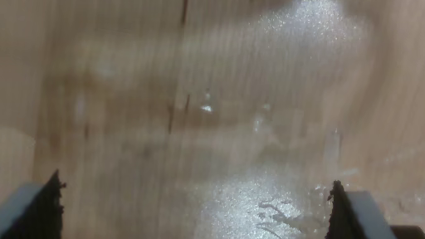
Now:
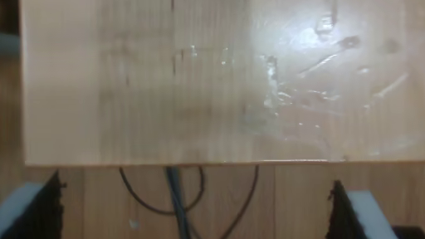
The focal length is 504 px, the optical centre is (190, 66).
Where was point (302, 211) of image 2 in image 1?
hidden
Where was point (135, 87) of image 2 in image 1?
[100, 143]
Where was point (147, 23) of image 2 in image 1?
[134, 41]
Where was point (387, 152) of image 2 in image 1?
out of view
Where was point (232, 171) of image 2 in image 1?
hidden
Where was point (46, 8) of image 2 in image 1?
out of view
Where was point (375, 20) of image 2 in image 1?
out of view
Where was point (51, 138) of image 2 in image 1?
out of view
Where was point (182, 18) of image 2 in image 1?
[196, 41]
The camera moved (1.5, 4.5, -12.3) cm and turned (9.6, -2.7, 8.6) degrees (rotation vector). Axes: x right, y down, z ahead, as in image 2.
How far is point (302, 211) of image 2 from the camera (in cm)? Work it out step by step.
In image 1: hidden, so can't triangulate
Estimated depth ≈ 85.2 cm
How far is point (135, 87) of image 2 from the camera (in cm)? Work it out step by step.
In image 1: (100, 143)
Lens distortion: small
Without the rotation = (100, 143) rotated by (-9.6, 2.7, -8.6) degrees = (140, 243)
Disparity in y = 243 - 87 = 156 px
Pixels from centre = 243 - 66 = 177 px
Depth = (focal length · move down - pixels from centre · move ahead) / disparity = (504 · 4.5 - 177 · (-12.3)) / 156 = (2268 - (-2177.1)) / 156 = 4445.1 / 156 = 28.5 cm
